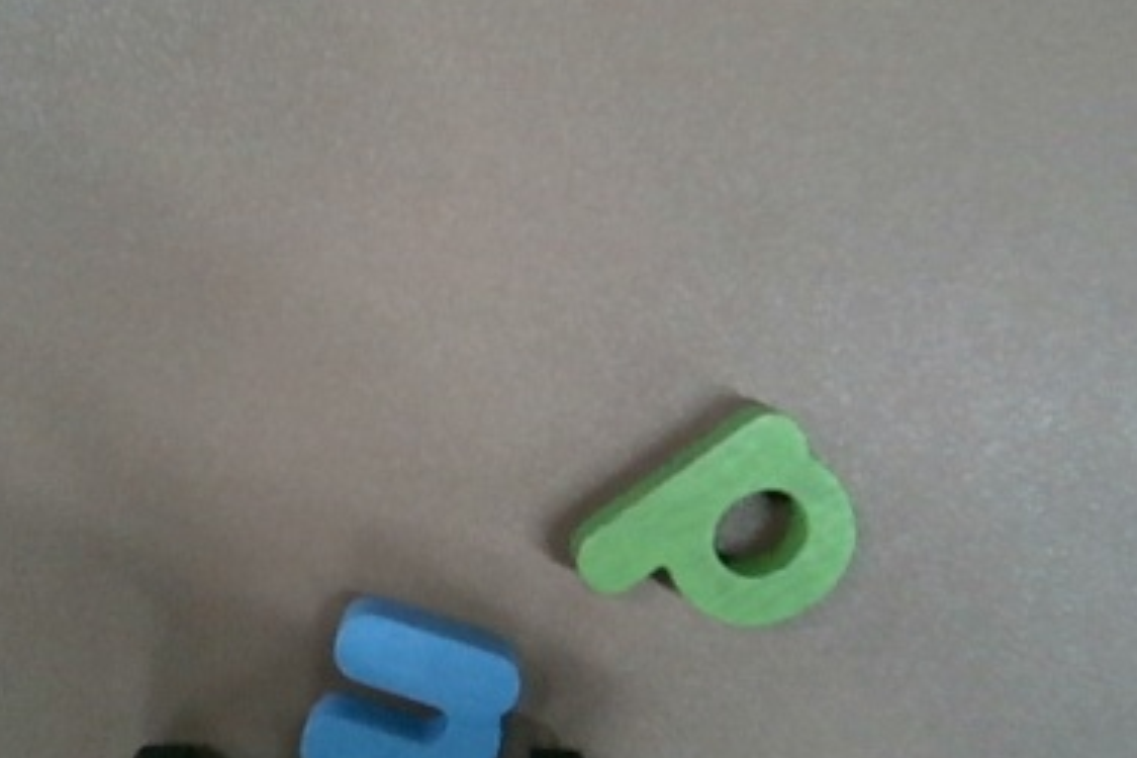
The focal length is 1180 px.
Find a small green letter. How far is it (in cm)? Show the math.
Pixel: (659, 526)
Edge pixels: (664, 464), (775, 620)
Size in the image = sqrt((775 - 664)^2 + (620 - 464)^2) = 191 px
Real size ≈ 2.4 cm
Depth = focal length * real size / size in the image = 1180 * 2.4 / 191 = 14.8 cm
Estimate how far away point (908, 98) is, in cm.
13.8
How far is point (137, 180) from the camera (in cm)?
13.8
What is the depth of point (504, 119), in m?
0.138
